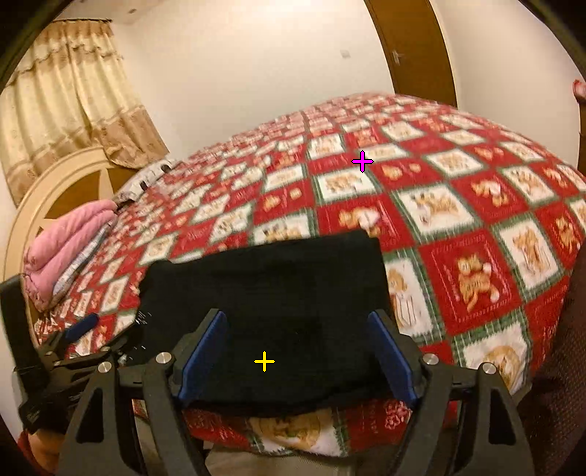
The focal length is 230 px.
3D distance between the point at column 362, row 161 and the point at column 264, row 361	34 cm
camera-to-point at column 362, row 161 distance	35 cm
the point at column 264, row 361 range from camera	15 cm
